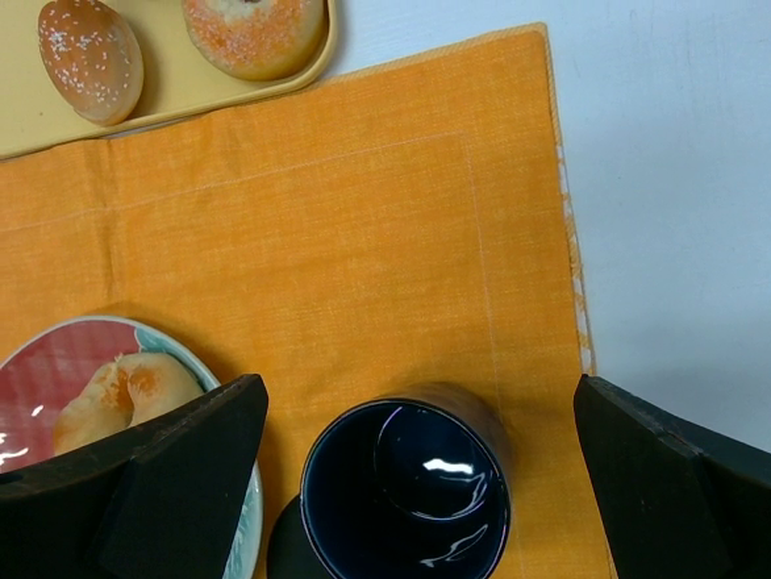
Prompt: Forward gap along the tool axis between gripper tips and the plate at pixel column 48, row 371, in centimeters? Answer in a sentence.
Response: Measured along the approach axis, the fingertips are short of the plate at pixel column 48, row 371 by 10.4 cm.

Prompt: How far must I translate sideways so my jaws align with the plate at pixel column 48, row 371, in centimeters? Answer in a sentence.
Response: Centering the tool tip on the plate at pixel column 48, row 371 calls for a sideways translation of 23.7 cm left.

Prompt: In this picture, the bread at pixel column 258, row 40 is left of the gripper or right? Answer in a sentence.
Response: From the hand's current position, the bread at pixel column 258, row 40 is to the left.

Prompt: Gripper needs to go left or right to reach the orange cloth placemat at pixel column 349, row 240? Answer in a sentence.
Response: In the photo, the orange cloth placemat is found to the left of the gripper.

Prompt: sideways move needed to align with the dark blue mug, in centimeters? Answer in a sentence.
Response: The lateral shift required before the jaws line up with the dark blue mug is 0.5 cm left.

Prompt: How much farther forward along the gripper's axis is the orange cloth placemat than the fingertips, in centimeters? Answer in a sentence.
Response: The forward offset of the orange cloth placemat from the gripper's fingertips along the gripper's pointing direction is 14.7 cm.

